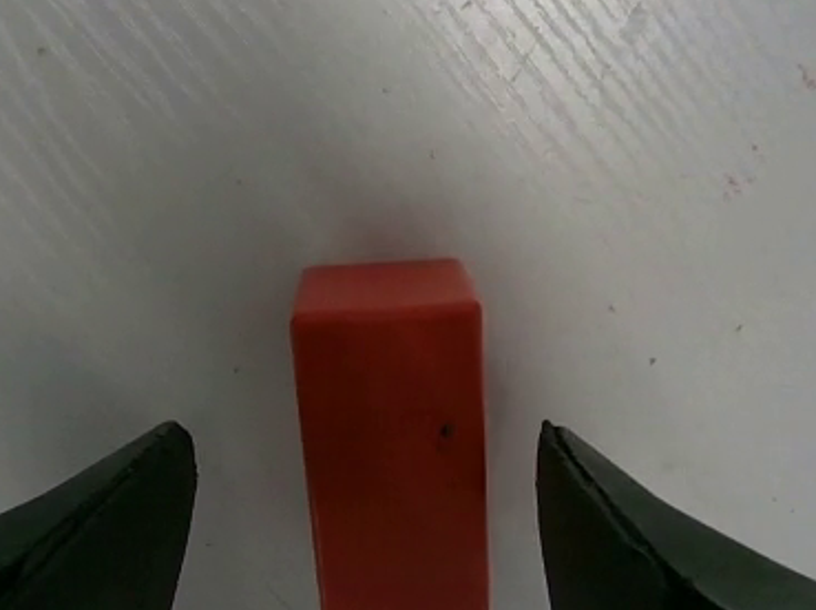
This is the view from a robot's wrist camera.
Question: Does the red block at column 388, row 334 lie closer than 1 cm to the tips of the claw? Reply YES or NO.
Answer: NO

